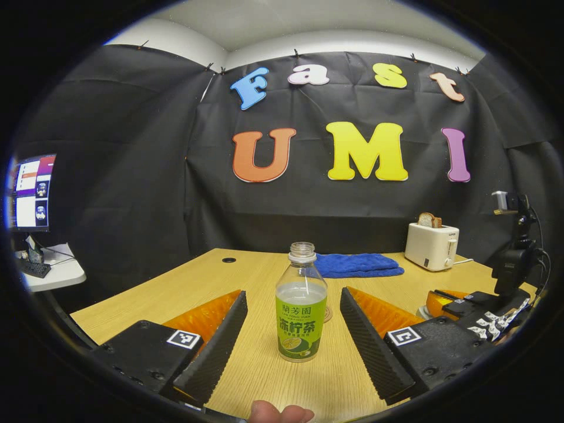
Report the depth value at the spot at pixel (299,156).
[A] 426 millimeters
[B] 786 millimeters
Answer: [B] 786 millimeters
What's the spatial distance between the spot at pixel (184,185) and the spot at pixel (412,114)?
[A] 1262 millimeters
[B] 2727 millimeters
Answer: [A] 1262 millimeters
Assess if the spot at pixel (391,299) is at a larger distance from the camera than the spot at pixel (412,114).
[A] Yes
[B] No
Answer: [B] No
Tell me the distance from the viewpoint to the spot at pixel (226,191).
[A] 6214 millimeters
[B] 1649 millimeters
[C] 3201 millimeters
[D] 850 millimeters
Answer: [D] 850 millimeters
